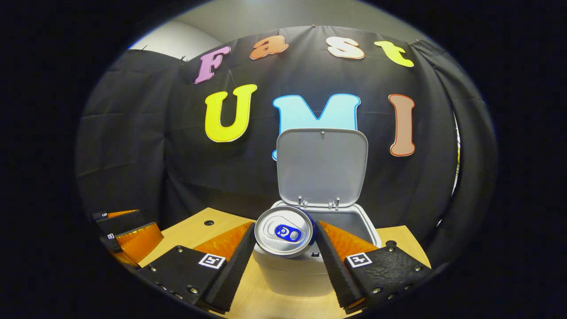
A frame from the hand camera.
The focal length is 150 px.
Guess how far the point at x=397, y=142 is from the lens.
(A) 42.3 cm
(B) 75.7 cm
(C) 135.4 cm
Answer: (A) 42.3 cm
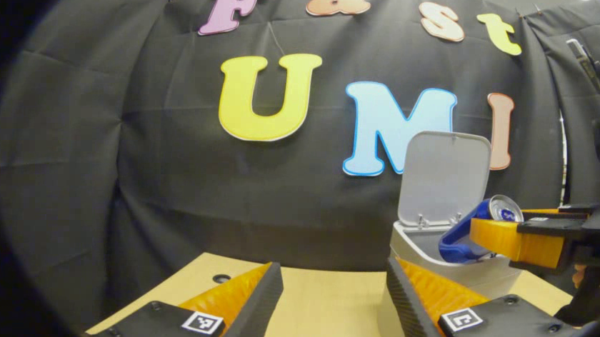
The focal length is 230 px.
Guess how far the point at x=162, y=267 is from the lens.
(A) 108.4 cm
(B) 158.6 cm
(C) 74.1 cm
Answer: (C) 74.1 cm
